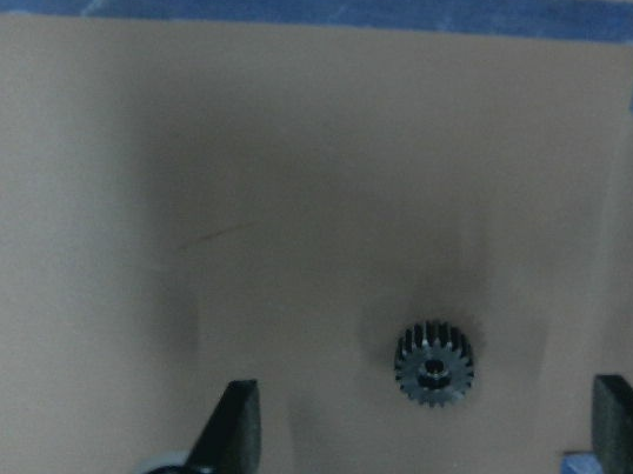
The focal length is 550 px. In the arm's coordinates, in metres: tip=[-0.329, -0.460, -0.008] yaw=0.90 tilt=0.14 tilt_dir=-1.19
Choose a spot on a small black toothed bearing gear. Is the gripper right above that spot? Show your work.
Small black toothed bearing gear: pixel (432, 356)
Spot straight below the gripper: (422, 389)
Error right in the picture ≈ 0.003 m
Error up in the picture ≈ 0.016 m
Picture right, in the arm's axes = (cos(yaw), sin(yaw)) = (cos(0.90), sin(0.90)) = (0.622, 0.783)
Picture up, in the arm's axes = (-sin(yaw), cos(yaw)) = (-0.783, 0.622)
Move = error right · picture right + error up · picture up = 0.003 · (0.622, 0.783) + 0.016 · (-0.783, 0.622) = (-0.011, 0.012) m
Target = tip + move = (-0.329, -0.460) + (-0.011, 0.012) = (-0.340, -0.448) m
Length of the move = √((-0.011)² + 0.012²) = 0.016 m
Lined up (within 0.02 m)? 0.016 < 0.02, so yes
